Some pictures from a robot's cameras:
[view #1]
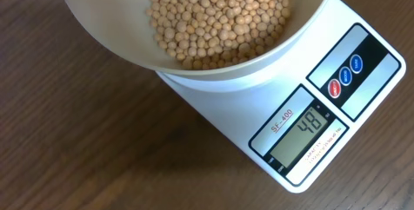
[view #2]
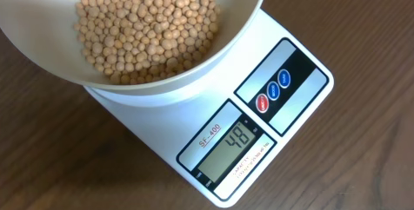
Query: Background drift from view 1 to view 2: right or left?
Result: left
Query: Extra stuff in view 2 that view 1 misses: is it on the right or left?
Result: right
